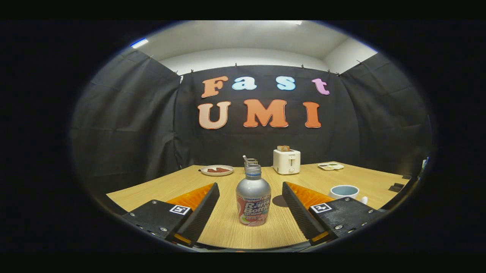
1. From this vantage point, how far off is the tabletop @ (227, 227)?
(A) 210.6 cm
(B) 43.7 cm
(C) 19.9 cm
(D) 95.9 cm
C
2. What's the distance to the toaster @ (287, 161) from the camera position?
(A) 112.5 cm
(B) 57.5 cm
B
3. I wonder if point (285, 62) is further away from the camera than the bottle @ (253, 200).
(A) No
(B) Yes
B
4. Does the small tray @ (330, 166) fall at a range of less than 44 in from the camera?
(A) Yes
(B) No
A
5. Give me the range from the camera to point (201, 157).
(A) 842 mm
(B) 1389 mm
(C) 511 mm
A
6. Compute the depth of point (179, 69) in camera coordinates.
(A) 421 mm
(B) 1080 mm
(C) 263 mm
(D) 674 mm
B
